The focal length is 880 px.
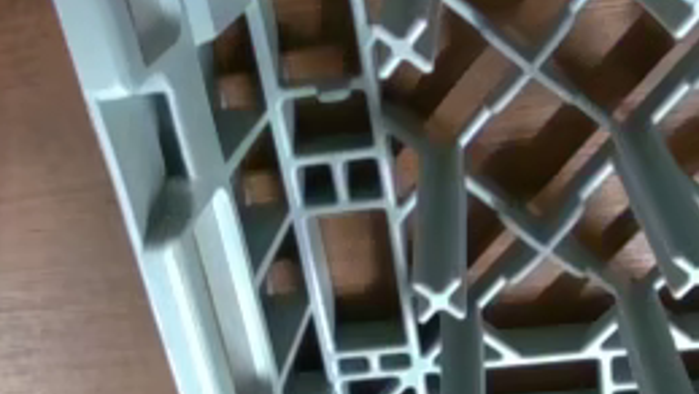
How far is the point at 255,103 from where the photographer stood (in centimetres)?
25.9

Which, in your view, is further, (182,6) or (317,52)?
(317,52)

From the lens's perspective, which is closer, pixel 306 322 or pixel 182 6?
pixel 182 6

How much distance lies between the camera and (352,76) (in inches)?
9.62

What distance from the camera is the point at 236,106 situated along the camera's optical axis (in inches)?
10.25

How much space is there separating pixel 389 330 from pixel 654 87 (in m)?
0.111

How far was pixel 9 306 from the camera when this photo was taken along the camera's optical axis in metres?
0.311

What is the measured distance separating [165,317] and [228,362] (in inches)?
1.32

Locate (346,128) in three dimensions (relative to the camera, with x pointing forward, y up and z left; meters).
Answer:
(0.262, 0.020, 0.000)

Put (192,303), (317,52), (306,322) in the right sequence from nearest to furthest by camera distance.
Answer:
(192,303) → (317,52) → (306,322)

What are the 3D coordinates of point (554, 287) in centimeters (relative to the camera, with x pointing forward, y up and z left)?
(28.3, -3.0, -6.7)

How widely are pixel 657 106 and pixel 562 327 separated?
0.083m

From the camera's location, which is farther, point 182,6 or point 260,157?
point 260,157

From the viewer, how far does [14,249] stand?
0.301 metres

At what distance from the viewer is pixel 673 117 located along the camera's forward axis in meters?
0.256

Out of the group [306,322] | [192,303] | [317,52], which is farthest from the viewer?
[306,322]

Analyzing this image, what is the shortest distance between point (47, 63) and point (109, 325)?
0.094 meters

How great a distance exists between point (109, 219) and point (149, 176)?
0.385 feet

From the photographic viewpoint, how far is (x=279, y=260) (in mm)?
277

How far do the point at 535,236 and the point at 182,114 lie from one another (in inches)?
4.42

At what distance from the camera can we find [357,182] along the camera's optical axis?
26.3 cm

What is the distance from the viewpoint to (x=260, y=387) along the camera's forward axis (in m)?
0.227

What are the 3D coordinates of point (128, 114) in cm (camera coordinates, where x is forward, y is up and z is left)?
(17.5, 1.6, 4.3)
